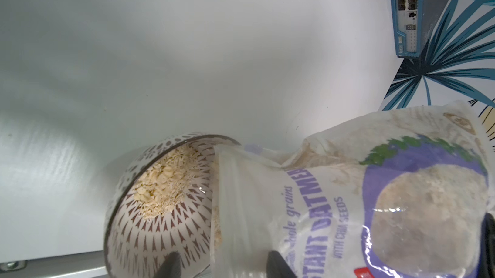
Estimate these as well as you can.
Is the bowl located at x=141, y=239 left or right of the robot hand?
left
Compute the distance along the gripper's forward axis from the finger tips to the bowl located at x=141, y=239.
47 mm
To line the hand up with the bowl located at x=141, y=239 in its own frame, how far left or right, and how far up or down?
left by 62 mm, down by 43 mm
